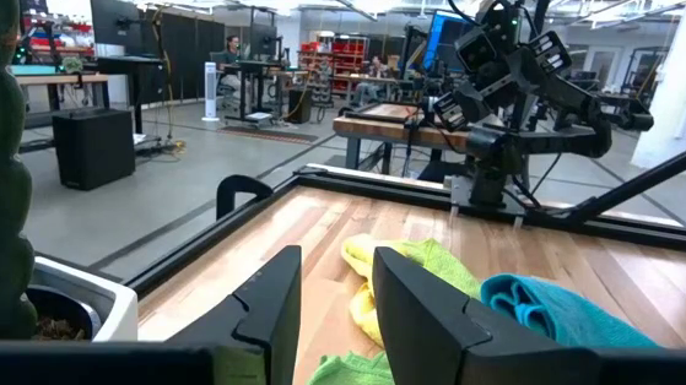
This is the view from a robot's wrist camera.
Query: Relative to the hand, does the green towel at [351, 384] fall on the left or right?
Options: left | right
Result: right
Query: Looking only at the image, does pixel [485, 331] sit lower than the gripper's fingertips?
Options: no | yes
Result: yes
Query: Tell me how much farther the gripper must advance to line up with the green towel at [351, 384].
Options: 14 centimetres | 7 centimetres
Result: 14 centimetres
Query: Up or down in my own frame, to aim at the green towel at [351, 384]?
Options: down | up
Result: down
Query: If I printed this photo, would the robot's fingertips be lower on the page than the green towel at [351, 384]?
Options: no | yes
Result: no
